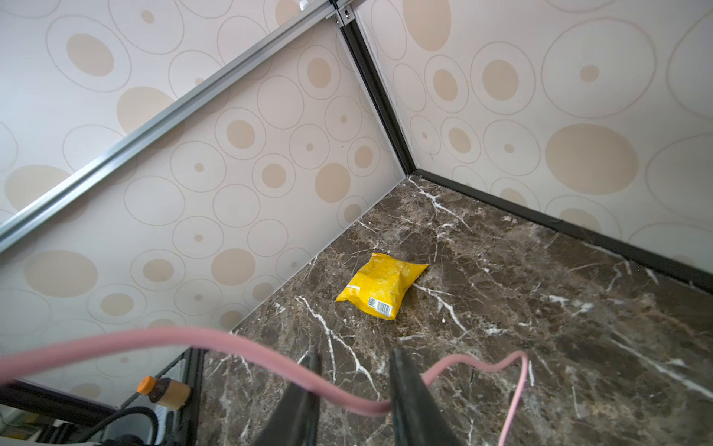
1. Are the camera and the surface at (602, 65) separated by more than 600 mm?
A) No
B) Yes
A) No
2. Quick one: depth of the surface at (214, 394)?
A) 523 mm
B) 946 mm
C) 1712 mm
A) 523 mm
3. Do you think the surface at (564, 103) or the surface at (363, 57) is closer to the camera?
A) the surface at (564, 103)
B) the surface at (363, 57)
A) the surface at (564, 103)
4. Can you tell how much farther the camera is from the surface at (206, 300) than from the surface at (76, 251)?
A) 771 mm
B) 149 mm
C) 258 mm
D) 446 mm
B) 149 mm
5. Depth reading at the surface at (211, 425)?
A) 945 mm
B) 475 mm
B) 475 mm
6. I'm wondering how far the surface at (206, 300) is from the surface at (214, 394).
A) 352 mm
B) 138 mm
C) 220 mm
C) 220 mm
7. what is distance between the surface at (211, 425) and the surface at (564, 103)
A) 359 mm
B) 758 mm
B) 758 mm
